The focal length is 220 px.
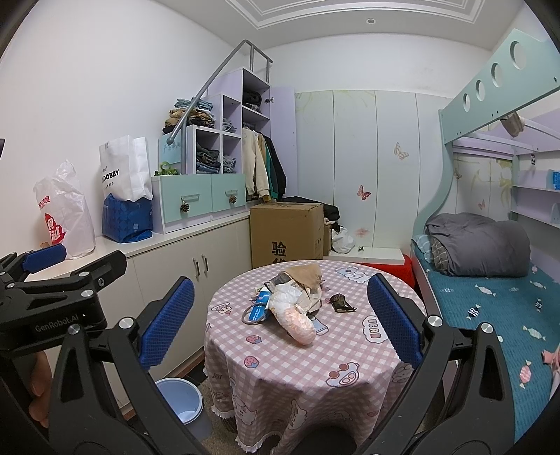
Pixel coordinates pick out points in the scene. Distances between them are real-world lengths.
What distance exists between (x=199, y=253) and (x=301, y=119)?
5.140ft

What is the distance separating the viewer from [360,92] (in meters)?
1.70

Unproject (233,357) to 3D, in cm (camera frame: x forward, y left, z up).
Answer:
(32.8, 8.7, -26.2)

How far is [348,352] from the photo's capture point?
0.33 m

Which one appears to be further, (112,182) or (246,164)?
(246,164)

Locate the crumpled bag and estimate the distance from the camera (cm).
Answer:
(296, 315), 37.6 cm

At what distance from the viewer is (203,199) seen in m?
1.24

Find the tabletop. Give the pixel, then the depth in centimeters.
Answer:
[350, 354], 32.8 centimeters

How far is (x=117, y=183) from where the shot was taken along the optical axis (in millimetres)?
795

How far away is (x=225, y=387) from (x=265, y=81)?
2.39 metres

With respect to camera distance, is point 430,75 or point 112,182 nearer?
point 112,182

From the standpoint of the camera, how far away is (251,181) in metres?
1.60

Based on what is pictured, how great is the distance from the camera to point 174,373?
2.759ft

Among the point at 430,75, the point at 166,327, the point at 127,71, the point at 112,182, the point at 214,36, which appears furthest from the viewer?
the point at 214,36

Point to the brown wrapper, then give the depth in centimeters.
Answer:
[341,303], 49.3 centimeters

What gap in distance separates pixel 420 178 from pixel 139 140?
209.0cm

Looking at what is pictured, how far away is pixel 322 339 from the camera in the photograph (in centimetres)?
38.0

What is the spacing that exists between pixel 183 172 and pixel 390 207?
168.0cm

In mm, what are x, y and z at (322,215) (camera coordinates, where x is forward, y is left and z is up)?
(1589, -308, -1)

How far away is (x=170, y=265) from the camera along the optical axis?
902 millimetres
